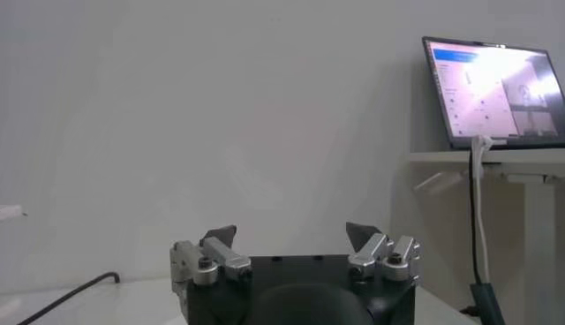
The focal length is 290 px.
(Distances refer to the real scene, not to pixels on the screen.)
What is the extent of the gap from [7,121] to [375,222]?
2.305 ft

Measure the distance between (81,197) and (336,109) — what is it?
19.91 inches

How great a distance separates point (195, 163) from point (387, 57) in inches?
18.74

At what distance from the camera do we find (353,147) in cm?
63.6

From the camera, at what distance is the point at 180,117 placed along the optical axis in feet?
1.75

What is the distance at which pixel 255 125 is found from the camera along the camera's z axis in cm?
57.4

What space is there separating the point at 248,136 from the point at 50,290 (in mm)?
420

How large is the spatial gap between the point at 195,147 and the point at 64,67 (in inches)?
9.65

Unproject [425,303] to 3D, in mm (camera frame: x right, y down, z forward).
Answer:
(211, 208, 441)

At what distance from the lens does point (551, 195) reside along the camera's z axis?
0.49 meters

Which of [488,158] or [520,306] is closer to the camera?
[488,158]

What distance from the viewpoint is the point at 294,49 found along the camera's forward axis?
59.0 centimetres

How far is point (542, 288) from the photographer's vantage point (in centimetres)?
50.8

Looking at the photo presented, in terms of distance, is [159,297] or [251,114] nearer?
[159,297]

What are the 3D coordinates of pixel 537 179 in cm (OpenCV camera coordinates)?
(42.6, 2.3, 49.1)

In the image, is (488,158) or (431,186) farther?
(431,186)

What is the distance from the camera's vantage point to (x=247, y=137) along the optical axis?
570mm

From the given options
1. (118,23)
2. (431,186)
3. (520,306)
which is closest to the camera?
(118,23)

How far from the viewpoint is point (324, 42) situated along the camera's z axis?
1.995 feet

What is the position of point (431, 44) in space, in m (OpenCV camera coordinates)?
(0.322, -0.268, 0.643)

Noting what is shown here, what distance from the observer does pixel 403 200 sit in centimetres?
67.4

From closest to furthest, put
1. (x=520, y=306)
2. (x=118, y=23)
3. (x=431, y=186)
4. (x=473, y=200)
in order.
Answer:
(x=473, y=200) → (x=118, y=23) → (x=431, y=186) → (x=520, y=306)

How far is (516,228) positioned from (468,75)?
383mm
